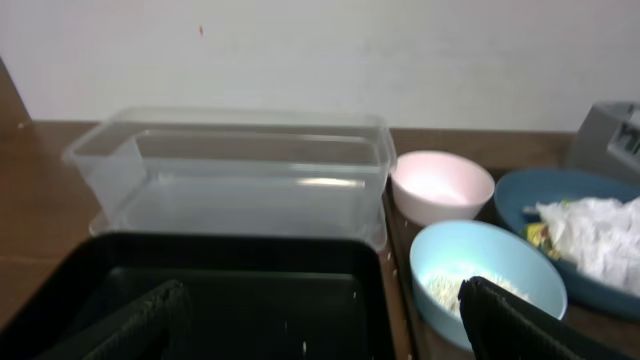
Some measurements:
fingertips → the light-blue bowl located at (458,243): 0.26 meters
the black tray located at (285,293) ahead of fingertips along the tool axis: 0.15 meters
the dark blue plate located at (530,186) from gripper fingertips: 0.41 meters
the black tray located at (285,293) left/right from fingers: left: 0.03 meters
